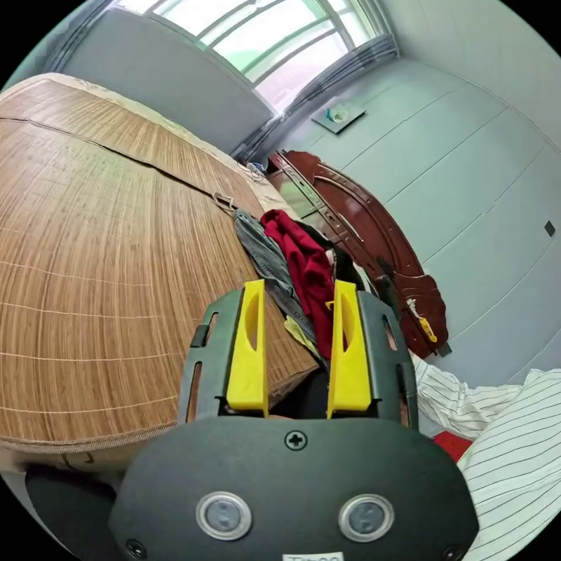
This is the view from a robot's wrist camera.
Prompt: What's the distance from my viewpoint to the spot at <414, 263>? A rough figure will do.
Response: It's about 145 cm away.

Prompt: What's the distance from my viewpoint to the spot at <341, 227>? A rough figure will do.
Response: It's about 163 cm away.

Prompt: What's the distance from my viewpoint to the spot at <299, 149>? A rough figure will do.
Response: It's about 227 cm away.

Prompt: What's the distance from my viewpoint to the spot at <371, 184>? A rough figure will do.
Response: It's about 175 cm away.

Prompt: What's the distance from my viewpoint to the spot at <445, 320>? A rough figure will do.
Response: It's about 129 cm away.

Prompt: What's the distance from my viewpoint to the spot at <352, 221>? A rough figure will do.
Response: It's about 175 cm away.

